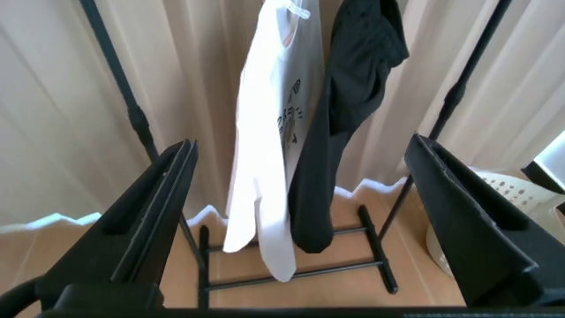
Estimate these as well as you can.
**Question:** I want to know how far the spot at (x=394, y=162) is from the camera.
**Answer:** That's 126.7cm.

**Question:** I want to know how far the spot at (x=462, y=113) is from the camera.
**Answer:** That's 107.0cm.

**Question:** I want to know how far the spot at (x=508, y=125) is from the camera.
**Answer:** That's 115.6cm.

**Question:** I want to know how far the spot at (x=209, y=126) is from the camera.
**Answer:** That's 95.0cm.

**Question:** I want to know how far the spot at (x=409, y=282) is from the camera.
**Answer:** That's 117.5cm.

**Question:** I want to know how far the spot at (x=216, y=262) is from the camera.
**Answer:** That's 123.6cm.

